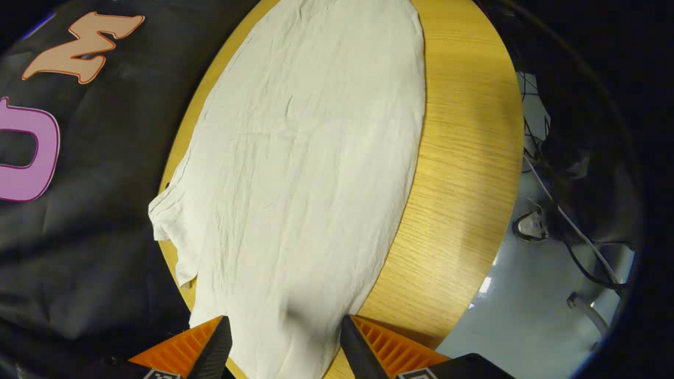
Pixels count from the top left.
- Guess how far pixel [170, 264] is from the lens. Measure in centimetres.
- Looks like 34.1 centimetres.
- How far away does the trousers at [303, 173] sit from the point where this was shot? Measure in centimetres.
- Roughly 16.8 centimetres.
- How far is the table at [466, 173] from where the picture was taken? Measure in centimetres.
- It's about 11.0 centimetres away.
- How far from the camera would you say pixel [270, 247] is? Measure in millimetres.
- I'd say 171 millimetres.
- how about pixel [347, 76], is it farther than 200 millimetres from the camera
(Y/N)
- N
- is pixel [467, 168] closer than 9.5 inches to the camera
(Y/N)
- Y
